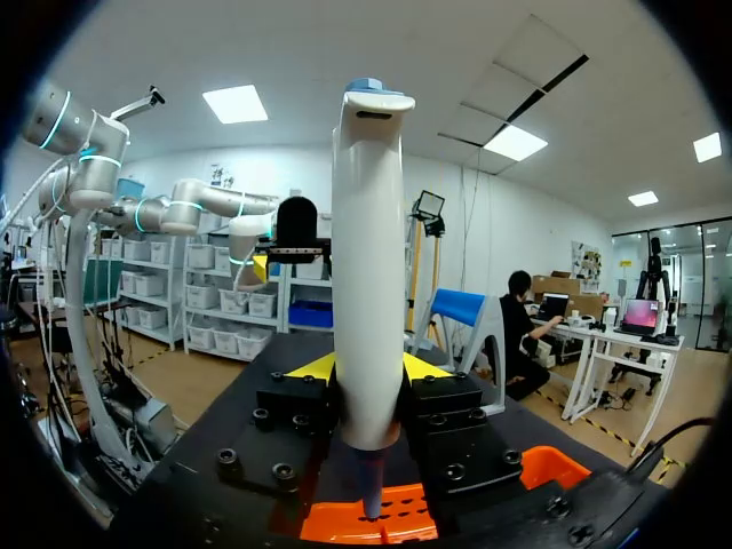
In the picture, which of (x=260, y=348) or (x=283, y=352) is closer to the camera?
(x=283, y=352)

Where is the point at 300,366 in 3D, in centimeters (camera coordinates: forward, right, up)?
(66.8, -21.4, -30.0)

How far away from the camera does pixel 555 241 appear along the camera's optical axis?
3168mm

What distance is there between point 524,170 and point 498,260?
1359 mm

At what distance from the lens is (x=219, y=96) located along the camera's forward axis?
1.527m

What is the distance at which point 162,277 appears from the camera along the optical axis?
7.557 ft

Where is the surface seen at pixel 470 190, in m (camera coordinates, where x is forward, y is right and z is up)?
(2.967, 1.352, 1.049)

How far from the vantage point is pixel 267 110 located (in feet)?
6.403

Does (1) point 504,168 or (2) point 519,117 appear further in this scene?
(1) point 504,168

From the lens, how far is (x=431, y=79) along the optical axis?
4.794 ft

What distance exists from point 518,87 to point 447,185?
1.713 meters

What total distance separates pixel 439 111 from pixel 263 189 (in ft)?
7.163

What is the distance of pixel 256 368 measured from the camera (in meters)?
0.593

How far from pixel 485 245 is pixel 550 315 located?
1.401 meters

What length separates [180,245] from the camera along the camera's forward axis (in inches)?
87.18

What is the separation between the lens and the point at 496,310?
16.40 inches

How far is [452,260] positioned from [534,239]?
1.572 meters

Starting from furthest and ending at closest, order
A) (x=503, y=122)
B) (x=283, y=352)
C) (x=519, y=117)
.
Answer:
(x=503, y=122), (x=519, y=117), (x=283, y=352)

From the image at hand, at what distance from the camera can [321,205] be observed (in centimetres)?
273.4

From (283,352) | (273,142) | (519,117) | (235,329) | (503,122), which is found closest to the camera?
(283,352)

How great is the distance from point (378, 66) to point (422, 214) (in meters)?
1.361

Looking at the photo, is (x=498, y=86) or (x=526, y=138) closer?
(x=498, y=86)

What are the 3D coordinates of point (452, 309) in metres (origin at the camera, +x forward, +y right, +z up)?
(0.556, 0.197, -0.100)
